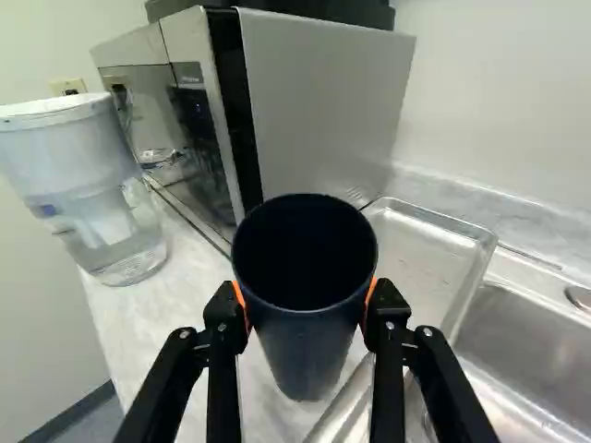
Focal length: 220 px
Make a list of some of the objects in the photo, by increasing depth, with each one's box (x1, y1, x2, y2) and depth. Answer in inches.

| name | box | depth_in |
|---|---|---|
| silver microwave | [91, 6, 415, 241] | 7.6 |
| stainless steel sink | [338, 248, 591, 443] | 14.1 |
| metal tray | [305, 197, 497, 443] | 15.3 |

